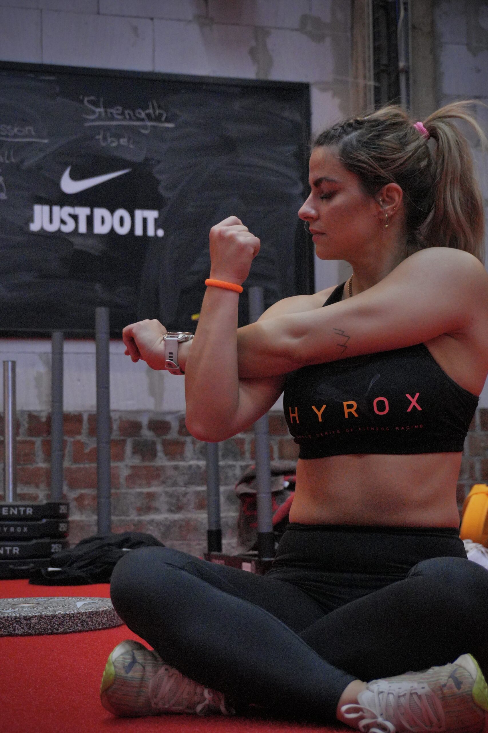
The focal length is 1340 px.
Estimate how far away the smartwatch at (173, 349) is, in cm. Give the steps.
Opposite edges: (178, 332), (178, 375)
Real size: about 6.7 cm
Size in pixels = 375 - 332 = 43 px
Distance = focal length * real size / size in pixels = 1340 * 6.7 / 43 = 208.8 cm
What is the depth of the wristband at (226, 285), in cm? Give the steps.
Opposite edges: (204, 281), (242, 289)
Real size: about 5.8 cm
Size in pixels = sqrt((242 - 204)^2 + (289 - 281)^2) = 39 px
Distance = focal length * real size / size in pixels = 1340 * 5.8 / 39 = 199.3 cm
